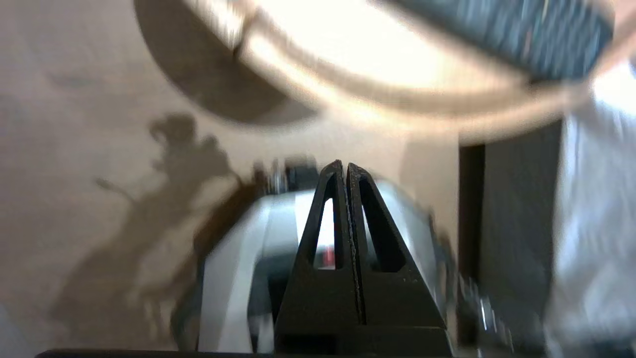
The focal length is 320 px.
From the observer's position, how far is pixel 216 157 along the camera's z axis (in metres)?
0.74

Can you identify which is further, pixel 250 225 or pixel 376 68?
pixel 250 225

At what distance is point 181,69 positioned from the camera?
66.3 cm

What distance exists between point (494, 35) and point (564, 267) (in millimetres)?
623

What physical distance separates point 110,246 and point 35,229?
150mm

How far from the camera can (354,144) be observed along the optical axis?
800 mm

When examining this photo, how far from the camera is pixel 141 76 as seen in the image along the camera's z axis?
649 millimetres

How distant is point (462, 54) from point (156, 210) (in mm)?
737

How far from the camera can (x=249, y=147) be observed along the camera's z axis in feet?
2.45

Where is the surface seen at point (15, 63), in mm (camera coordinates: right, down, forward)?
(-555, -216, 588)

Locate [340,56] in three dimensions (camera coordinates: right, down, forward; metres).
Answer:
(0.013, -0.072, 0.184)

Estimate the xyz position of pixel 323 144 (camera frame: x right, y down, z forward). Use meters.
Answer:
(0.013, -0.089, 0.783)

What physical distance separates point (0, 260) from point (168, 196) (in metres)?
0.38

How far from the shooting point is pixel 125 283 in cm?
79.2

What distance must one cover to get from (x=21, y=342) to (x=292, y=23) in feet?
3.40

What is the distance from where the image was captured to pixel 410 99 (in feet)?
0.67

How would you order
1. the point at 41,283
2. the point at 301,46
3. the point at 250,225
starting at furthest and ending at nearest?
the point at 41,283 > the point at 250,225 > the point at 301,46

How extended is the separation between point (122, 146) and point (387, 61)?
2.209 ft

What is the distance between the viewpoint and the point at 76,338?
807 mm

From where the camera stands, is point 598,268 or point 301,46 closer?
point 301,46

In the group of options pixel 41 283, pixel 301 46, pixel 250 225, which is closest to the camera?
pixel 301 46

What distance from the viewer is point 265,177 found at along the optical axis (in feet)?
2.56

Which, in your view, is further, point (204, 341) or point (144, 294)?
point (144, 294)
